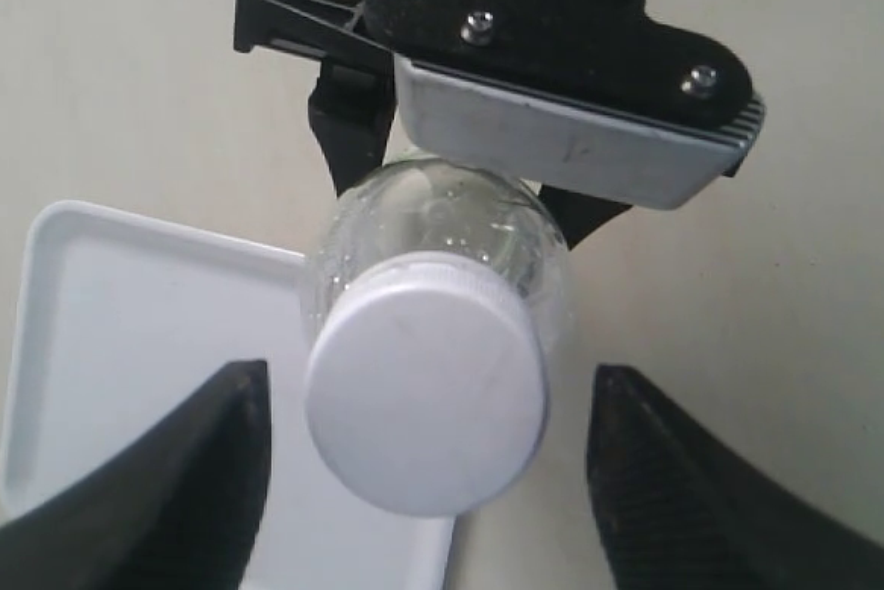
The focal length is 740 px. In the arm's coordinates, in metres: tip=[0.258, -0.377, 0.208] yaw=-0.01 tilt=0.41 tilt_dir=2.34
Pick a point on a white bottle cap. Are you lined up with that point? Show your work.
White bottle cap: at (426, 382)
Spot straight below the gripper: (438, 418)
Offset right in the picture ≈ -0.002 m
Offset up in the picture ≈ 0.006 m
Picture right, in the arm's axes = (cos(yaw), sin(yaw)) = (cos(-0.01), sin(-0.01)) = (1.000, -0.010)
Picture up, in the arm's axes = (-sin(yaw), cos(yaw)) = (0.010, 1.000)
Move = offset right × picture right + offset up × picture up = -0.002 × (1.000, -0.010) + 0.006 × (0.010, 1.000) = (-0.002, 0.006) m
Target = tip + move = (0.258, -0.377) + (-0.002, 0.006) = (0.256, -0.371) m
Length of the move = √((-0.002)² + 0.006²) = 0.006 m
Lined up (within 0.02 m)? 0.006 < 0.02, so yes
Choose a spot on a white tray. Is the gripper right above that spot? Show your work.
White tray: at (131, 298)
Spot straight below the gripper: (438, 418)
Offset right in the picture ≈ -0.236 m
Offset up in the picture ≈ -0.030 m (measured in the arm's xy plane; from this camera angle, the point appears above the landing spot)
Picture right, in the arm's axes = (cos(yaw), sin(yaw)) = (cos(-0.01), sin(-0.01)) = (1.000, -0.010)
Picture up, in the arm's axes = (-sin(yaw), cos(yaw)) = (0.010, 1.000)
Move = offset right × picture right + offset up × picture up = -0.236 × (1.000, -0.010) + (-0.030) × (0.010, 1.000) = (-0.236, -0.028) m
Target = tip + move = (0.258, -0.377) + (-0.236, -0.028) = (0.022, -0.405) m
Length of the move = √((-0.236)² + (-0.028)²) = 0.238 m
Lined up (within 0.02 m)? 0.238 ≥ 0.02, so no
